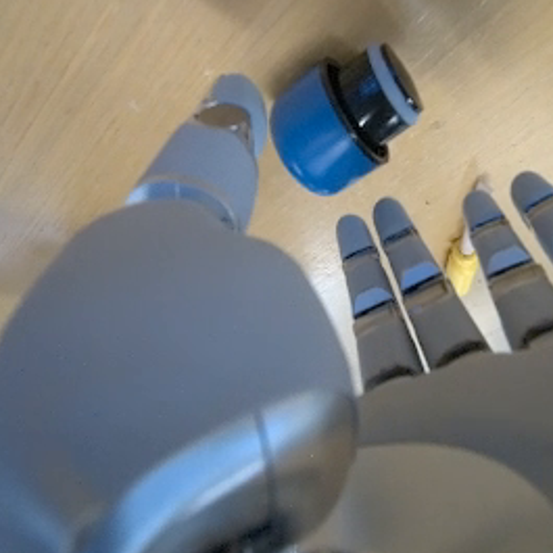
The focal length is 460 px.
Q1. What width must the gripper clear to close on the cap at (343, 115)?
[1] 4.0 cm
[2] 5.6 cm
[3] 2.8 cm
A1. 2

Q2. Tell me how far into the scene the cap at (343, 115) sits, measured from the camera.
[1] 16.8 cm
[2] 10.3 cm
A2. 1

